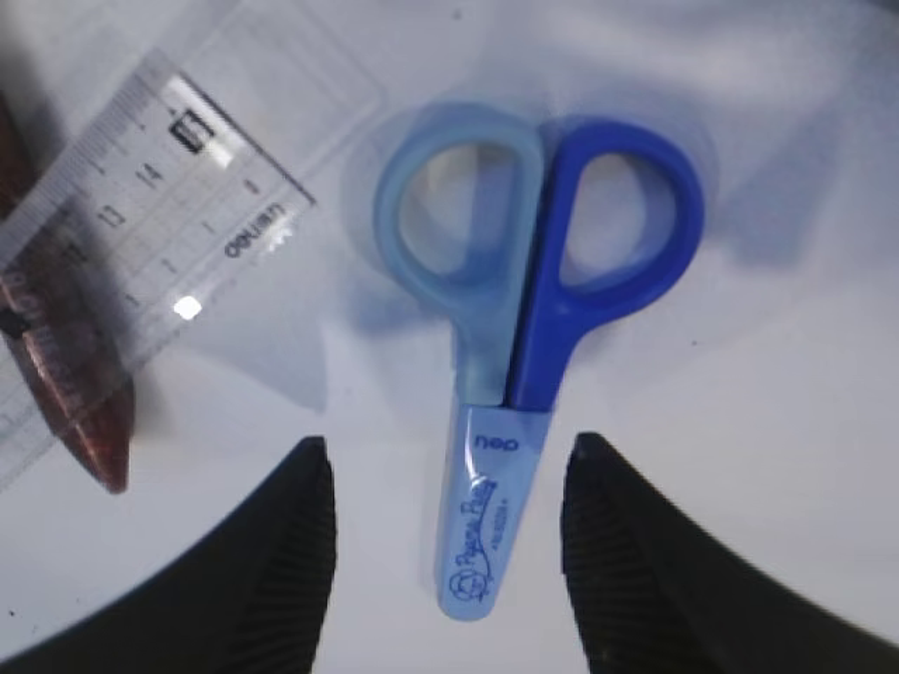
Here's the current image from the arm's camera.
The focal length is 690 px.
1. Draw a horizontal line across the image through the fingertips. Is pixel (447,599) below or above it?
below
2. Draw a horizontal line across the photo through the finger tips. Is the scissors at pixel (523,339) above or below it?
above
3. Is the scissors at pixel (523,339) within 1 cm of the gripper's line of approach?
nope
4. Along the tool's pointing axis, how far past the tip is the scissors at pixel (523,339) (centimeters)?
1.0 cm
